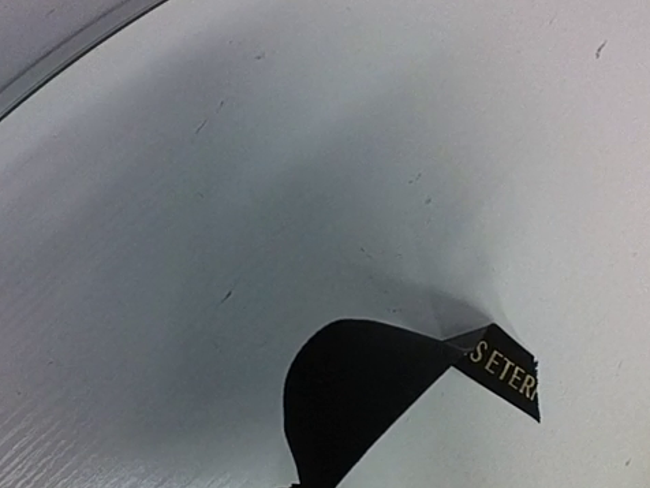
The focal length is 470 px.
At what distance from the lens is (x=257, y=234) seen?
0.171 meters

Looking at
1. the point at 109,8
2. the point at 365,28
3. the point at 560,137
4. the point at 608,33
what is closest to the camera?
the point at 109,8

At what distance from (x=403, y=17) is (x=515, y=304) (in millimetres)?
147

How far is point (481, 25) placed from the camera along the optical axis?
22.4cm

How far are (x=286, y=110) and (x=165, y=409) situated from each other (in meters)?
0.123

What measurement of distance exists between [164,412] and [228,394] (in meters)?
0.024

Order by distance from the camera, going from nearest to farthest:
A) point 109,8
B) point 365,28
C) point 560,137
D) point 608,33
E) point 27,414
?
point 27,414
point 109,8
point 365,28
point 560,137
point 608,33

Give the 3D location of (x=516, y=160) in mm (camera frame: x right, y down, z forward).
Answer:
(95, -42, 215)

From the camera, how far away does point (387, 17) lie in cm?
20.6

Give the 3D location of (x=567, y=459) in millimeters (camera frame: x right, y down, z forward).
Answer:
(127, 109, 200)

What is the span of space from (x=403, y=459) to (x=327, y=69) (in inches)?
6.56

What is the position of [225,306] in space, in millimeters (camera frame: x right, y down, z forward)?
(-35, 22, 163)

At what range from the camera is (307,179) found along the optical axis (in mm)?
180

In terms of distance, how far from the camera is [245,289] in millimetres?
166

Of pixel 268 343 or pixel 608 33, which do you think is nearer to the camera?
pixel 268 343

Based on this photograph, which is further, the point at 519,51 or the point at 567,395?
the point at 519,51

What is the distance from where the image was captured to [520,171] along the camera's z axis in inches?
8.45

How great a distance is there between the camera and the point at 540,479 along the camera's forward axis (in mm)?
193

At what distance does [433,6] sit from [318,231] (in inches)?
5.44

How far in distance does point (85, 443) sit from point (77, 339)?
0.038m

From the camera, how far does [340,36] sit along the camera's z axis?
0.643 ft

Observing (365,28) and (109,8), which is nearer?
(109,8)

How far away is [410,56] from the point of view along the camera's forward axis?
0.205 metres
